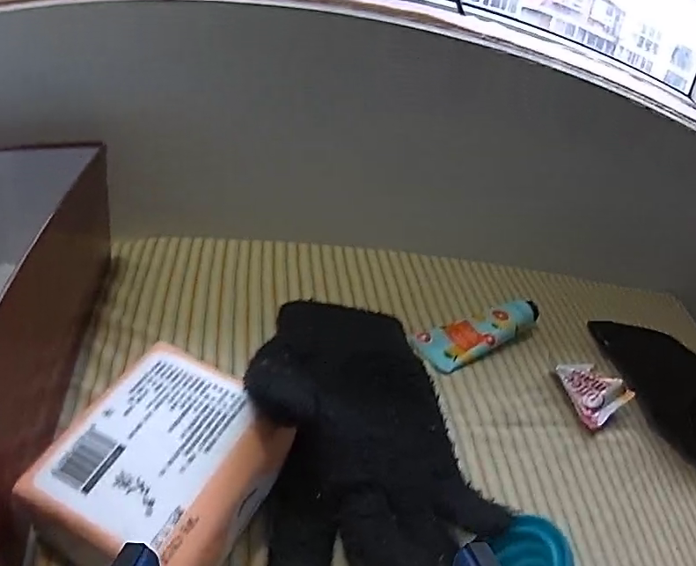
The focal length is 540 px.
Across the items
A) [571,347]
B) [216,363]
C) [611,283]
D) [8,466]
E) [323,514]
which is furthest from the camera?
[611,283]

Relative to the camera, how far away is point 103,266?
0.354m

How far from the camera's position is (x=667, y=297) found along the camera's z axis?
526 millimetres

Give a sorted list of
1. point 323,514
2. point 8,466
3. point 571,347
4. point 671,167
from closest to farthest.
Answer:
point 8,466, point 323,514, point 571,347, point 671,167

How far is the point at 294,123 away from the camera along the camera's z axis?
0.381 meters

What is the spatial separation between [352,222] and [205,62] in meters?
0.171

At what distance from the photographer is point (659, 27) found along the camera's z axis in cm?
108.8

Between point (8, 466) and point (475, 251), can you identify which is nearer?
point (8, 466)

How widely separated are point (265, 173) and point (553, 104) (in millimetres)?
231

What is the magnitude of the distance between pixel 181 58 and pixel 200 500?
29.1 cm

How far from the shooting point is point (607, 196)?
45.0cm

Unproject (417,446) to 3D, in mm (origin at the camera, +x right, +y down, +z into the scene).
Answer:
(36, 81, 262)

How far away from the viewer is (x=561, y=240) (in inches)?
18.57

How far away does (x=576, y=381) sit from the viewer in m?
0.344

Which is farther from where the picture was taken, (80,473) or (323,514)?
(323,514)

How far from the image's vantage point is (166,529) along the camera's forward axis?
0.169 meters

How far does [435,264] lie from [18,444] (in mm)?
347

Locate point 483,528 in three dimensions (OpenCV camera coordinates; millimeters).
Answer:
(60, 102, 209)

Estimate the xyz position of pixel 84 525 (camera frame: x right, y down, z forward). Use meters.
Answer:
(-0.095, 0.083, 0.163)

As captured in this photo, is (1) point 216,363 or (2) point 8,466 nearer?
(2) point 8,466

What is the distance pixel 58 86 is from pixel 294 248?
22.3 centimetres

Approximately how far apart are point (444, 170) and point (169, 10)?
0.236 meters

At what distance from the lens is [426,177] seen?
421 mm
